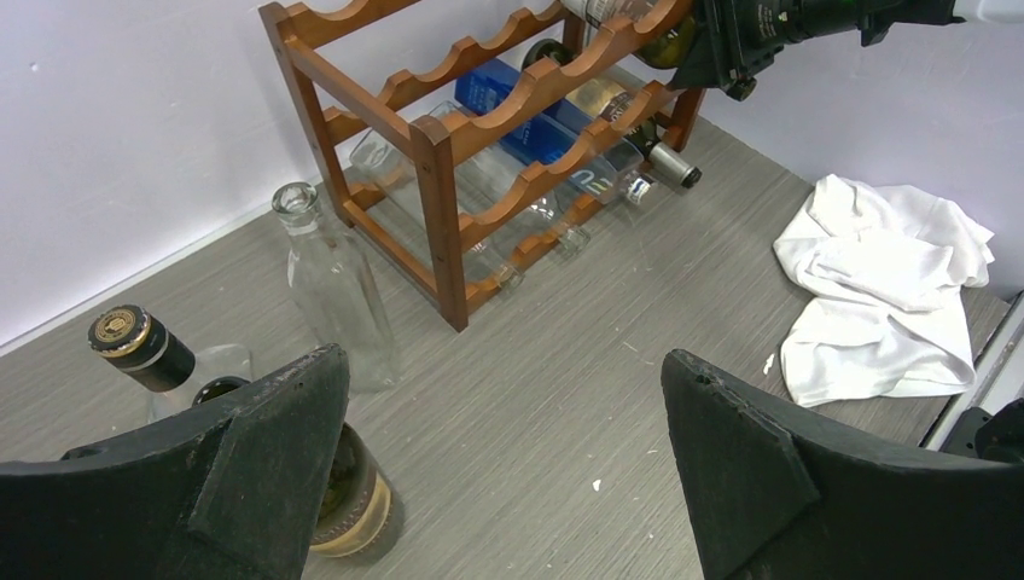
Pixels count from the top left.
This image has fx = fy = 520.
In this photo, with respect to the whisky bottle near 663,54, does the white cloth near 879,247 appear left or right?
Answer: Right
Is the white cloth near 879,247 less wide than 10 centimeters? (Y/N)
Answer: N
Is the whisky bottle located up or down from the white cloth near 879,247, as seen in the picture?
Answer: Up
